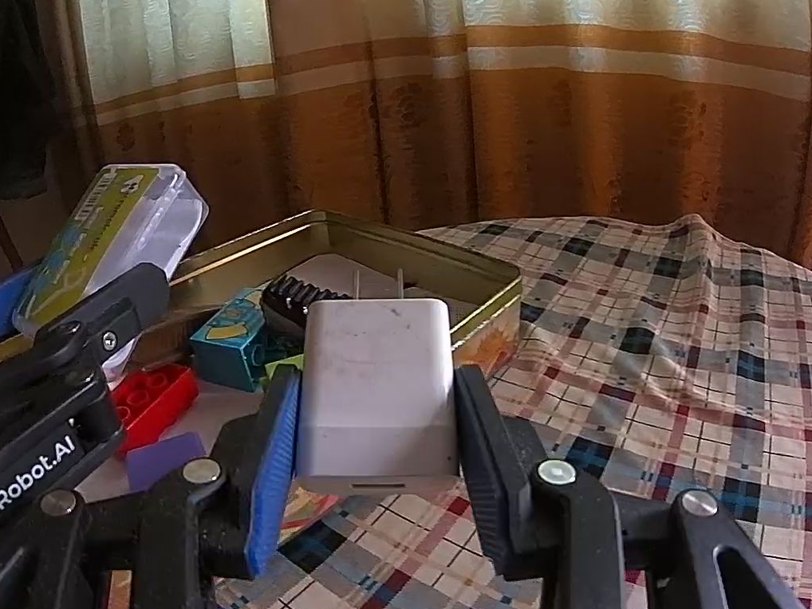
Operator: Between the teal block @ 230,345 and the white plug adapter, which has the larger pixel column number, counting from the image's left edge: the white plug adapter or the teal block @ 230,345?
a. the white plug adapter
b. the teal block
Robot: a
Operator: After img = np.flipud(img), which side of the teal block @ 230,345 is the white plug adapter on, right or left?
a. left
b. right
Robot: b
